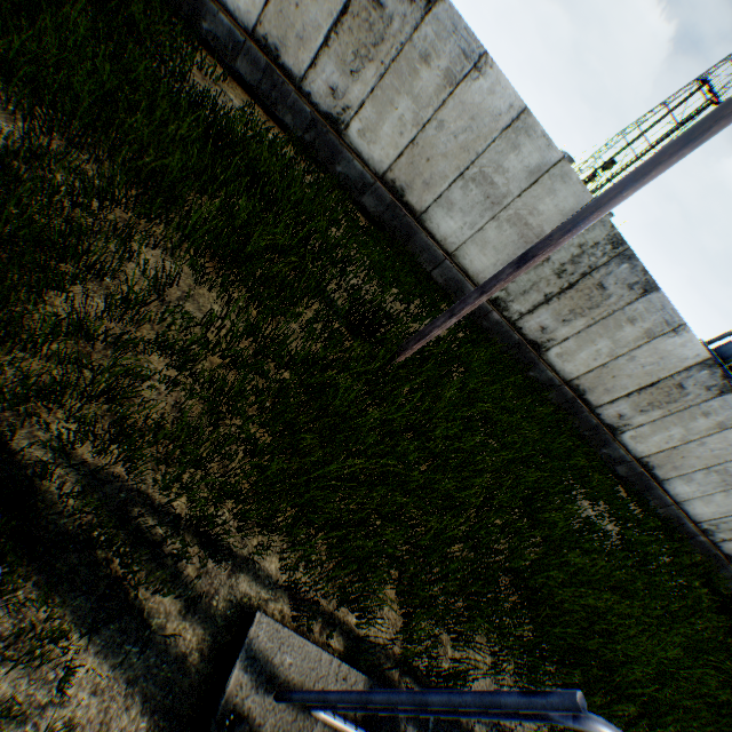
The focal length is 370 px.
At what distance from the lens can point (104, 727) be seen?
7.06 ft

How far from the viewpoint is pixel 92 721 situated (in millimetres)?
2131

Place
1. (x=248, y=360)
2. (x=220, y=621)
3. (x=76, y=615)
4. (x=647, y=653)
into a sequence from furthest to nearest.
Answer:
(x=647, y=653), (x=248, y=360), (x=220, y=621), (x=76, y=615)

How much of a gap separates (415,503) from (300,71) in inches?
337

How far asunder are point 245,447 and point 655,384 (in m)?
10.7

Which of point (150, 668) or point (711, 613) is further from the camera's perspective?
point (711, 613)

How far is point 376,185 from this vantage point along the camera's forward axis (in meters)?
8.41

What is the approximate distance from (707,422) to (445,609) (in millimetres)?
10404

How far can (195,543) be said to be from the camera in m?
2.85

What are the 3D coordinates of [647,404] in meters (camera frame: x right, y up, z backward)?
(7.70, -1.05, -10.00)

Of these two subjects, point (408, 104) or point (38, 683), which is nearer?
point (38, 683)

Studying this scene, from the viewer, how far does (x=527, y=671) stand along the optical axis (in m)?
4.36

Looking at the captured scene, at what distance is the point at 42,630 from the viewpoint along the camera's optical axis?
6.80 ft

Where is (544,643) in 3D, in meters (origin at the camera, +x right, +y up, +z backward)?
(2.34, -3.63, -4.79)

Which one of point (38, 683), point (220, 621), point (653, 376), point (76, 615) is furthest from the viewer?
point (653, 376)

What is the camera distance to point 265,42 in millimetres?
7398

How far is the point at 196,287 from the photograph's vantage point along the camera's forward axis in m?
4.30

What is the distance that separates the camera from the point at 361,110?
7.67 meters

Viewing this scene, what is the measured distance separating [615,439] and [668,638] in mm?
5279

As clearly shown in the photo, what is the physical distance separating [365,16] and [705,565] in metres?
18.2

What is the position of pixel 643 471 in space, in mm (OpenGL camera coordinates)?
(8579, -3272, -11320)

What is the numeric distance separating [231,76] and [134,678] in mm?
10162

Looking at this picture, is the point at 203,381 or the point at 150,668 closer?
the point at 150,668
